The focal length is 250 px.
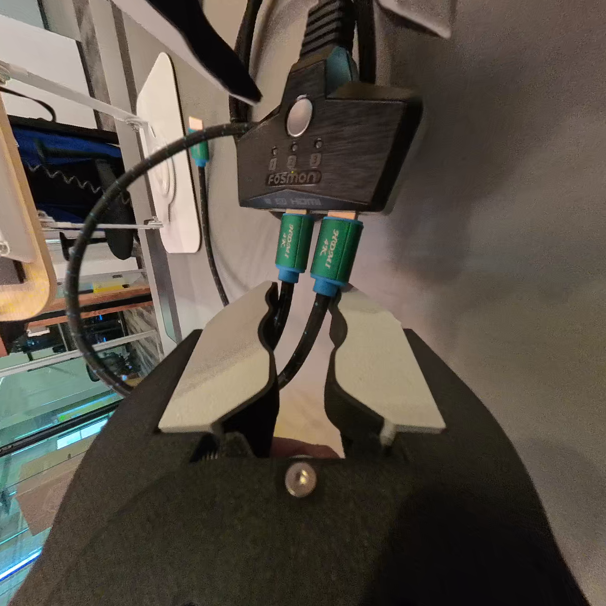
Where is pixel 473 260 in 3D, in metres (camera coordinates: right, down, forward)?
(0.081, -0.020, 0.120)

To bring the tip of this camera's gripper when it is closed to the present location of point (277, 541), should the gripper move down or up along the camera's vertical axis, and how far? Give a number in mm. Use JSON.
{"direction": "down", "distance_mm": 49}

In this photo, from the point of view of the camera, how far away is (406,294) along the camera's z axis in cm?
14.8

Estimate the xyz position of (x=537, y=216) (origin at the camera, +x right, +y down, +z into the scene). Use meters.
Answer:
(0.093, -0.034, 0.101)

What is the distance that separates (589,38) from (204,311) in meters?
0.404

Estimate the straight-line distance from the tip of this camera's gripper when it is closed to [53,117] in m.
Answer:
2.271

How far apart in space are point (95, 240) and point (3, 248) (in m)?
1.907

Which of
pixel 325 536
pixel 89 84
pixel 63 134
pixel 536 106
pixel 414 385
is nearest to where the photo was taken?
pixel 325 536

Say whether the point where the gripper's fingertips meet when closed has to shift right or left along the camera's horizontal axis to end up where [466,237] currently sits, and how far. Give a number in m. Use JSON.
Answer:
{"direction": "right", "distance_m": 0.077}

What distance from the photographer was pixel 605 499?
0.343 ft

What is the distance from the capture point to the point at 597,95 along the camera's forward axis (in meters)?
0.084

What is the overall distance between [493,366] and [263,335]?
0.372 feet

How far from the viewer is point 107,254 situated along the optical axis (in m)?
3.645

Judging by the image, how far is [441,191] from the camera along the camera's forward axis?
12.3 centimetres

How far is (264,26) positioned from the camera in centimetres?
17.9

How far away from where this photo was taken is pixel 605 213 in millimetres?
88

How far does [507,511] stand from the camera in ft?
0.157

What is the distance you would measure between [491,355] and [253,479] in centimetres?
12.6

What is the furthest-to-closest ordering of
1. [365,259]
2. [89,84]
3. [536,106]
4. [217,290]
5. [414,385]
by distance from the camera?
[89,84] > [217,290] > [365,259] > [536,106] > [414,385]

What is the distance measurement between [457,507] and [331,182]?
0.102 m

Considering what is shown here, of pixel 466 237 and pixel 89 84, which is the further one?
pixel 89 84

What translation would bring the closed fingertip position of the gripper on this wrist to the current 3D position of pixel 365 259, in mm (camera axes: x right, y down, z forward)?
(39, -17, 20)

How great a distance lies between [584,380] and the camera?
3.99 inches

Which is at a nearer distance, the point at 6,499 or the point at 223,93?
the point at 223,93

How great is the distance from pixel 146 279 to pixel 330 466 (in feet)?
13.859

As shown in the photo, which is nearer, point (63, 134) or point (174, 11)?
point (174, 11)

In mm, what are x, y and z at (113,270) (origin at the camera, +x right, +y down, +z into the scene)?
(-2521, -434, 3376)
